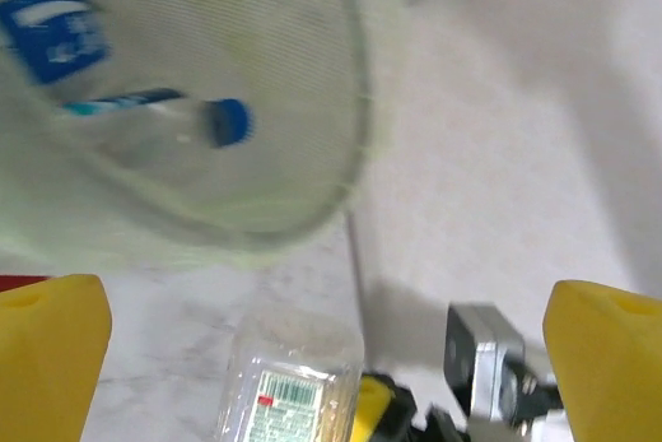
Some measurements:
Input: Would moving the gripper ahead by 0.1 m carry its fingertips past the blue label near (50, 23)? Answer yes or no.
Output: no
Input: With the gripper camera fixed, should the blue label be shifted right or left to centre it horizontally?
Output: right
